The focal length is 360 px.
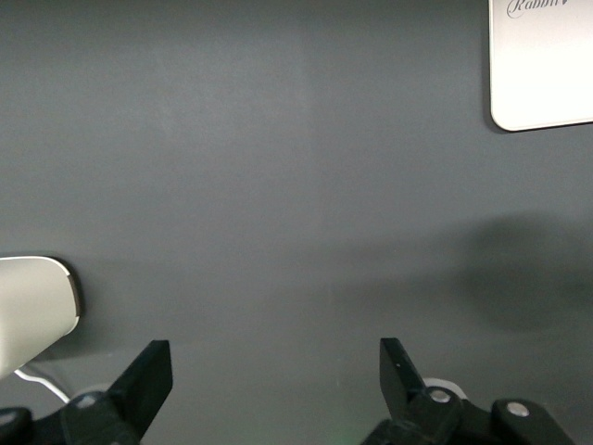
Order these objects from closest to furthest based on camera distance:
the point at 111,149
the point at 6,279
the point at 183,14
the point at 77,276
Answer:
the point at 6,279, the point at 183,14, the point at 111,149, the point at 77,276

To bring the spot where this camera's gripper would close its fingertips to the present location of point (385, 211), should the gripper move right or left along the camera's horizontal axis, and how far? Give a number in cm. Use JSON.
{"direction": "right", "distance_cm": 14.5}

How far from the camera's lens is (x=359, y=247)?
0.571m

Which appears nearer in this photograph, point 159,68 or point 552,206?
point 159,68

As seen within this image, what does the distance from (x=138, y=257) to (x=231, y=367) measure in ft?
0.788

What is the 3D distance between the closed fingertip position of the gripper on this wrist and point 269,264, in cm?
41.3

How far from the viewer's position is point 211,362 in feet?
1.991

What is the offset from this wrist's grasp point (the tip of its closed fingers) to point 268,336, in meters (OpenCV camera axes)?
(-0.042, 0.122, 0.435)

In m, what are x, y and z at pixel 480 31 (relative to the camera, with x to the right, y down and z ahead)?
(0.261, -0.282, 0.514)

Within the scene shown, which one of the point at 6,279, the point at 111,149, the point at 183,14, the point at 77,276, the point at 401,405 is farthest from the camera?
the point at 77,276

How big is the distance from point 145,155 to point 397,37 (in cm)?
41.0

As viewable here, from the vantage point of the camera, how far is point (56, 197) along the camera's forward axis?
554 millimetres

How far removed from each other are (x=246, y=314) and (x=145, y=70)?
403 mm

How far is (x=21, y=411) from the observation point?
10.4 centimetres

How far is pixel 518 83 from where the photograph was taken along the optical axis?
20.68 inches

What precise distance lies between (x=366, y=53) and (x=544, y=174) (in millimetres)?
332

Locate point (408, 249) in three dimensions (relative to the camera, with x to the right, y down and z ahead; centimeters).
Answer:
(17.3, 3.7, 57.3)

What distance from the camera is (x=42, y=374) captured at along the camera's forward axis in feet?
1.996

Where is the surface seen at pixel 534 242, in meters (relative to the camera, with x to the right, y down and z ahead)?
(0.376, 0.026, 0.571)

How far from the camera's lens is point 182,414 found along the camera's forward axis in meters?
0.626

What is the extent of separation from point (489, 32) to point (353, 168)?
0.892ft

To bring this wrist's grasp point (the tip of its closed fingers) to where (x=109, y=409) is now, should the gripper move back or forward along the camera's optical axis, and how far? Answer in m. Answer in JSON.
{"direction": "back", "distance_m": 0.061}

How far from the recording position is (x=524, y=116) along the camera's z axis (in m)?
0.534

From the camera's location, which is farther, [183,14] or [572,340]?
[572,340]

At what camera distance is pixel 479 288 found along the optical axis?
58.5 centimetres

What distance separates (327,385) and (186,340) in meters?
0.251
